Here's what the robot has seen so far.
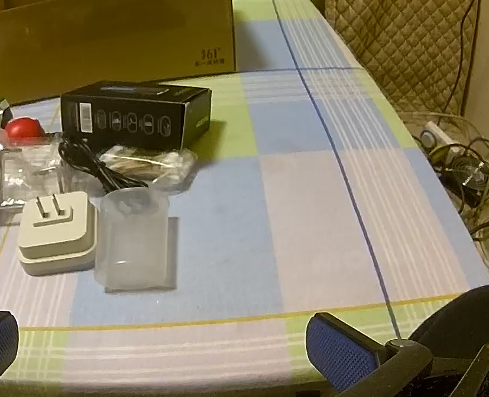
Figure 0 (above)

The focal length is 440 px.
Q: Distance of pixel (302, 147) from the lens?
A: Approx. 426 mm.
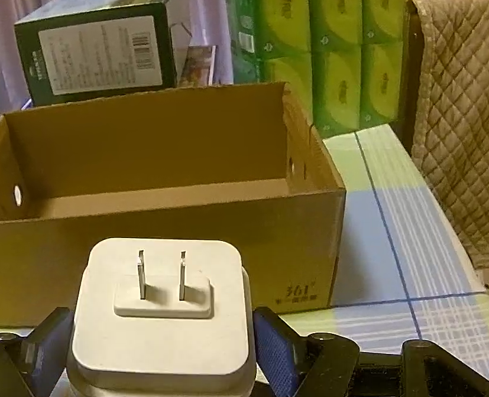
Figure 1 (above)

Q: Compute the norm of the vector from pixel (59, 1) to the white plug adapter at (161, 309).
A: Approx. 608 mm.
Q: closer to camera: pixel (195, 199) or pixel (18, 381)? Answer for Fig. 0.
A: Pixel (18, 381).
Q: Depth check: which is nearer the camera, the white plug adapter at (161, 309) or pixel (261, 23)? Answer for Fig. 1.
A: The white plug adapter at (161, 309).
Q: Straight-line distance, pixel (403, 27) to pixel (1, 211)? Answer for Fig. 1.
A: Approx. 644 mm.
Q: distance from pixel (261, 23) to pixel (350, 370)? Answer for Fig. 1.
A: Approx. 494 mm.
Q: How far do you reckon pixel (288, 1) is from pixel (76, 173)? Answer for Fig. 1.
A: Approx. 338 mm.
